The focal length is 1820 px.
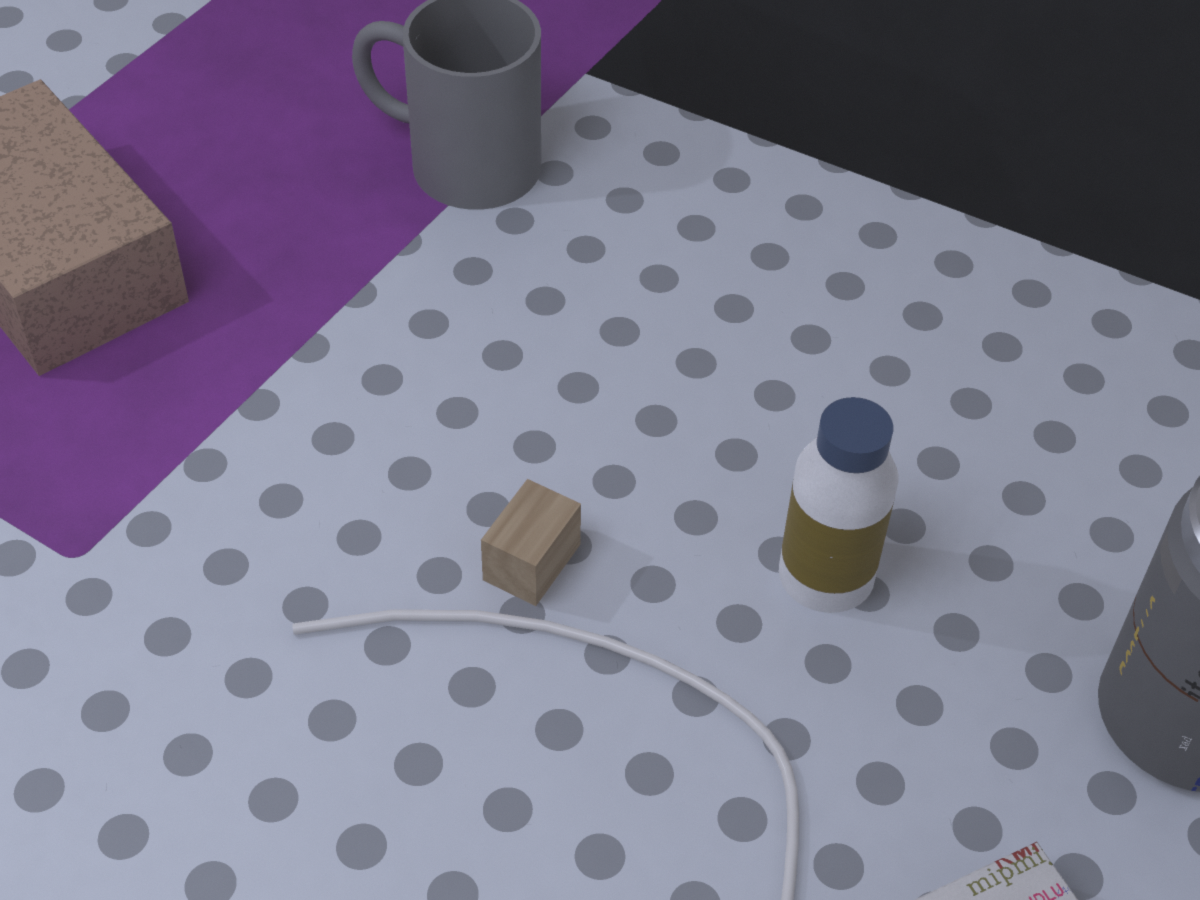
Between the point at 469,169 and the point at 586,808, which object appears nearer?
the point at 586,808

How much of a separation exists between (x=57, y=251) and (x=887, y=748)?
1.470 ft

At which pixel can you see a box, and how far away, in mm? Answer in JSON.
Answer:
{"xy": [74, 237], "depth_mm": 869}

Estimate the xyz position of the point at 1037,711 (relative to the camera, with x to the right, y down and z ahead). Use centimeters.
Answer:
(18.8, 11.2, 78.0)

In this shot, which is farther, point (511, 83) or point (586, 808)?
point (511, 83)

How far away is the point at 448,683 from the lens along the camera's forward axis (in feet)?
2.57

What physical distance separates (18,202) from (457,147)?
21.8 centimetres

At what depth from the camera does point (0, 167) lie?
899 millimetres

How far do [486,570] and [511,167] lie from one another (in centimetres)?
24.8

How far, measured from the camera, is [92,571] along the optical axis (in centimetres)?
81.6

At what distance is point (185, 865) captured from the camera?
0.73 m

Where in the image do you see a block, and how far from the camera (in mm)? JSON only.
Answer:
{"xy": [531, 542], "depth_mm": 793}

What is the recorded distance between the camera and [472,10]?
3.117ft

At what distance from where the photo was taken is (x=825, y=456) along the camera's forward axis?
746 millimetres

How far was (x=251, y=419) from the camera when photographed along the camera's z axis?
87.4 cm

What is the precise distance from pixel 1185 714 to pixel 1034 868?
86 millimetres

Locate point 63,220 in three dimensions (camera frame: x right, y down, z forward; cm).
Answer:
(-25.8, -11.1, 87.7)

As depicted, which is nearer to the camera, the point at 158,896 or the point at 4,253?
the point at 158,896

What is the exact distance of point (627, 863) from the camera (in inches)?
28.79
